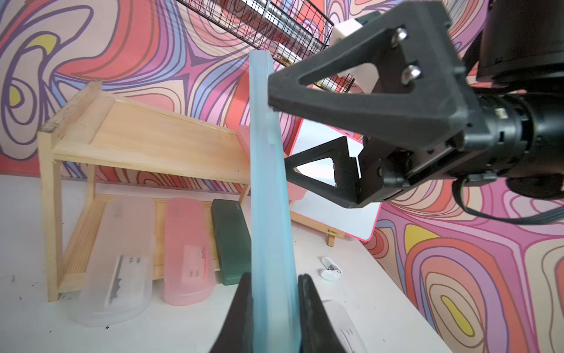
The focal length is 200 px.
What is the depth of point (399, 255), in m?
0.688
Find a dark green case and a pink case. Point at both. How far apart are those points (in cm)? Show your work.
Dark green case: at (230, 224), depth ≈ 43.6 cm
Pink case: at (189, 260), depth ≈ 33.8 cm
Gap in the image plane ≈ 5.5 cm
Depth gap = 43.6 - 33.8 = 9.8 cm
Total distance = sqrt(gap in the image plane^2 + depth gap^2) = sqrt(5.5^2 + 9.8^2) = 11.2 cm
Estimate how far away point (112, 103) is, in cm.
28.7
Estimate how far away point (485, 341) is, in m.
0.503
